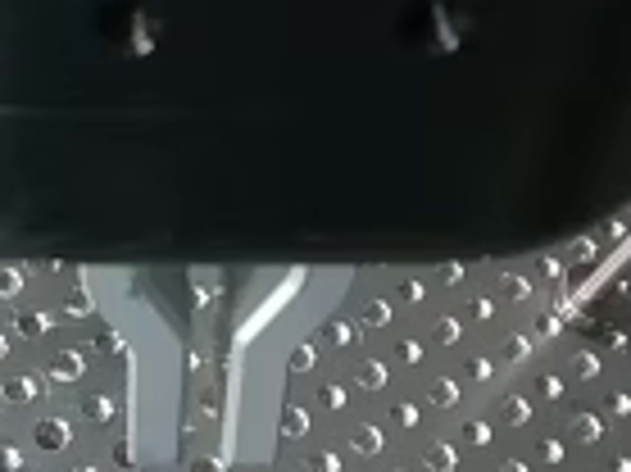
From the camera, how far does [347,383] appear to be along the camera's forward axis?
367mm

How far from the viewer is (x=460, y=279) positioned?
0.399m

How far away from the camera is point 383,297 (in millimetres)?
387

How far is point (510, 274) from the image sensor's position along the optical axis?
1.331 ft

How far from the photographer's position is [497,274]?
0.404 m

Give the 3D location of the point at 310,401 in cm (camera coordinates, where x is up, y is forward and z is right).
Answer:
(-4.3, 35.9, -0.1)

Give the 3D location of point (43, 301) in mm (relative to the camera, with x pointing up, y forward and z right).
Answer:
(-17, 350, -70)

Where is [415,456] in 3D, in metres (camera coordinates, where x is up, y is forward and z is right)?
(-0.057, 0.361, 0.026)

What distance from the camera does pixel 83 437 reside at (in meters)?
0.332

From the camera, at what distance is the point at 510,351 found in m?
0.393

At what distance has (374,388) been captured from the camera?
1.215 ft

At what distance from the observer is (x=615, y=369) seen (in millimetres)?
399

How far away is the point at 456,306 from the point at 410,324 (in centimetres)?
1.6
